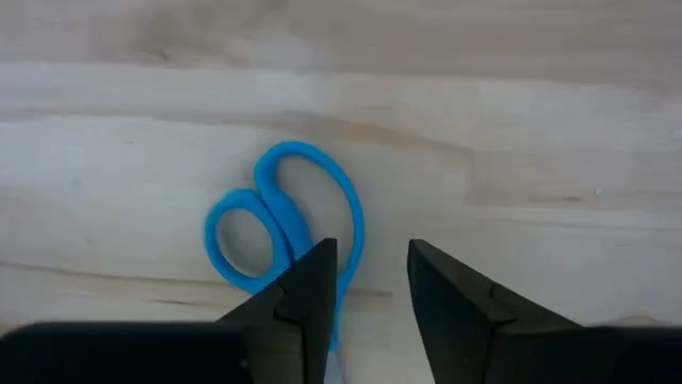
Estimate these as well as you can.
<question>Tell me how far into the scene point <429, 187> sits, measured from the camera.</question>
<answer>129 mm</answer>
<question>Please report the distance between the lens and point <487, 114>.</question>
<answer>124 mm</answer>
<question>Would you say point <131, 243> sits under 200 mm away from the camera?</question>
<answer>Yep</answer>
